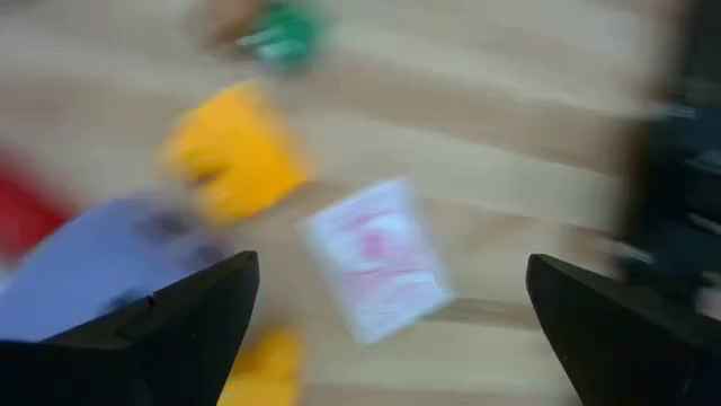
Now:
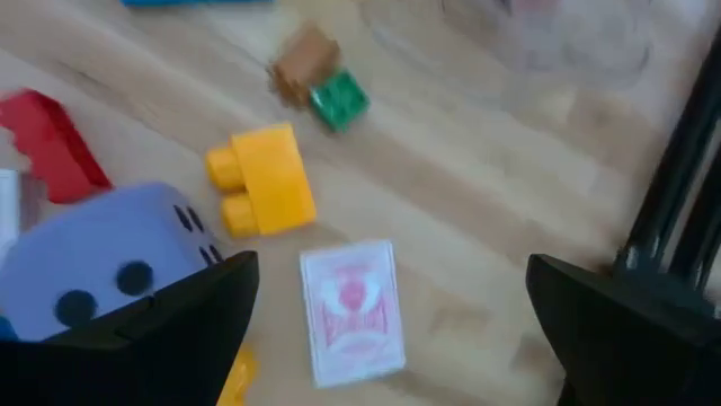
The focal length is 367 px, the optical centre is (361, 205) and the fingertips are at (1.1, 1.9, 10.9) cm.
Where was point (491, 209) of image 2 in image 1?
[497, 104]
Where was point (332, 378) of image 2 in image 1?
[379, 331]
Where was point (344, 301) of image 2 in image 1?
[365, 253]
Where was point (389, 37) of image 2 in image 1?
out of view
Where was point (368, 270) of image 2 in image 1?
[382, 213]
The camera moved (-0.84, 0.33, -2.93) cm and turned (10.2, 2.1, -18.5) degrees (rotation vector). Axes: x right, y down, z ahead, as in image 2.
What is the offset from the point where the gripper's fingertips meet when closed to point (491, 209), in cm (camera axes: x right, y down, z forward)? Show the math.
Match in image 1: (497, 104)
Lens distortion: small
Corrected for the turn = (497, 104) rotated by (-10.2, -2.1, 18.5) degrees = (493, 215)
Disparity in y = 215 - 209 = 6 px, too small to triangulate
Depth: about 29.7 cm
Right of the camera = (x - centre x) * depth / focal length = (491 - 361) * 29.7 / 367 = 10.5 cm
Down from the camera = (y - centre y) * depth / focal length = (209 - 205) * 29.7 / 367 = 0.3 cm
From the fingertips = (right, down, depth) - fingertips = (10.5, 0.3, 29.7) - (1.1, 1.9, 10.9) = (9.4, -1.6, 18.8) cm
Between the fingers? no
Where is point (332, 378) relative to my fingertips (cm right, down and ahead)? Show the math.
Match in image 1: (379, 331)
Lens distortion: small
Corrected for the turn = (379, 331) rotated by (-10.2, -2.1, 18.5) degrees = (311, 406)
Disparity in y = 406 - 378 = 28 px
Pixels from centre = 406 - 205 = 201 px
Depth = (focal length * move down - pixels from centre * move ahead) / disparity = (367 * 0.33 - 201 * (-2.93)) / 28 = (121.11 - (-588.93)) / 28 = 710.04 / 28 = 25.4 cm
Right of the camera = (x - centre x) * depth / focal length = (332 - 361) * 25.4 / 367 = -2.0 cm
Down from the camera = (y - centre y) * depth / focal length = (378 - 205) * 25.4 / 367 = 12.0 cm
From the fingertips = (right, down, depth) - fingertips = (-2.0, 12.0, 25.4) - (1.1, 1.9, 10.9) = (-3.1, 10.1, 14.5) cm
Between the fingers? no
